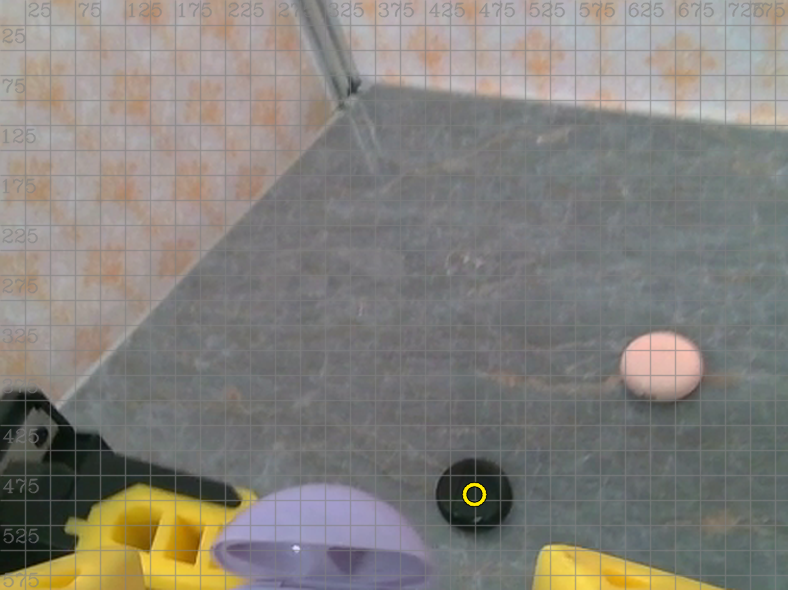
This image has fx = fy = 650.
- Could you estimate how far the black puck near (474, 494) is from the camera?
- 41.8 centimetres
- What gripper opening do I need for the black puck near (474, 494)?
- 4.9 centimetres
